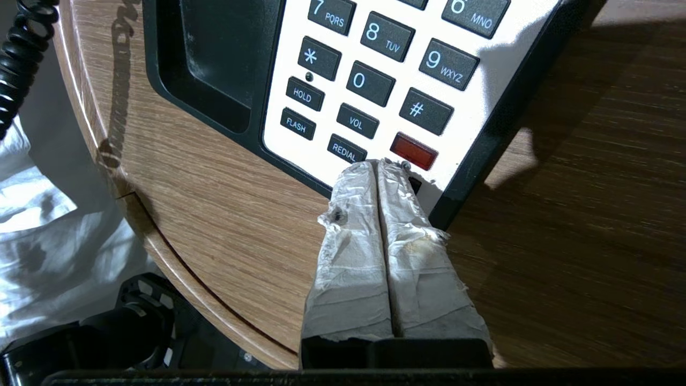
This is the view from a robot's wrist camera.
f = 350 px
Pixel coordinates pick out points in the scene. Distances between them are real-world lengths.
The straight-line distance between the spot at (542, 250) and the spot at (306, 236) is 4.2 inches.
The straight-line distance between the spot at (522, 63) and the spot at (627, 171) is 2.3 inches.
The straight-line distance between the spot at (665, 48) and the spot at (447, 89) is 2.6 inches.
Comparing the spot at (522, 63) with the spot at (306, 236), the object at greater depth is the spot at (306, 236).
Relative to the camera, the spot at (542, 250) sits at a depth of 5.2 inches.
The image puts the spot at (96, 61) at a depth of 8.1 inches.
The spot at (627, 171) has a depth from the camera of 4.4 inches.
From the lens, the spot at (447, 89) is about 3.9 inches away.
